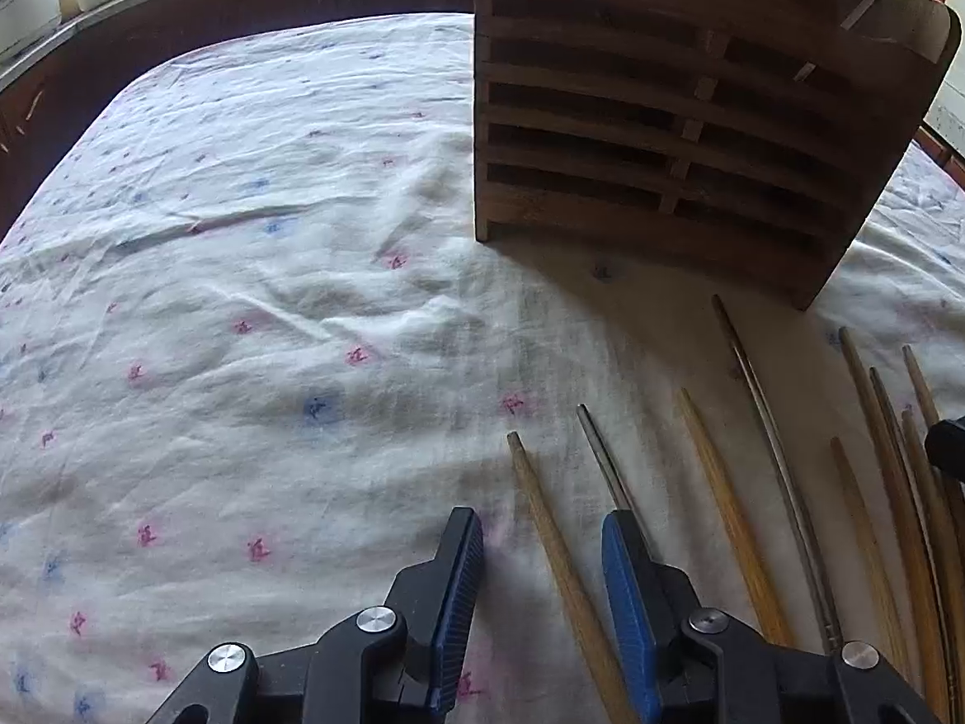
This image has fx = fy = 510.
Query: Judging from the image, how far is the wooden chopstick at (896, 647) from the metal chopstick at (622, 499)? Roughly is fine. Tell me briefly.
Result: 10 centimeters or so.
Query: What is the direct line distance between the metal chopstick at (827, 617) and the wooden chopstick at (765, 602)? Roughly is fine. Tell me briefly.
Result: The distance is about 2 centimeters.
